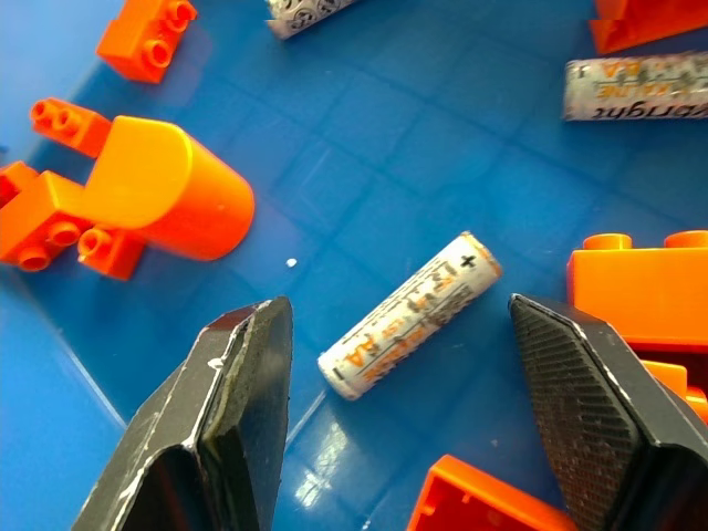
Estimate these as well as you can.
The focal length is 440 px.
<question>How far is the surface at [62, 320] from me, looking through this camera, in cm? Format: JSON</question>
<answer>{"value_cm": 15}</answer>
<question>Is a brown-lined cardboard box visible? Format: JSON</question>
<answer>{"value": false}</answer>
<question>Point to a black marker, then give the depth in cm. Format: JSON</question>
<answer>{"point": null, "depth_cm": null}</answer>
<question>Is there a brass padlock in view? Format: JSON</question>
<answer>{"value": false}</answer>
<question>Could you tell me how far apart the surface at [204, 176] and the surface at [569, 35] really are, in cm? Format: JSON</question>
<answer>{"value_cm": 10}</answer>
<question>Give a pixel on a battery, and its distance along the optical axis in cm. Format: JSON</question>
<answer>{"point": [408, 315], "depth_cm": 10}</answer>
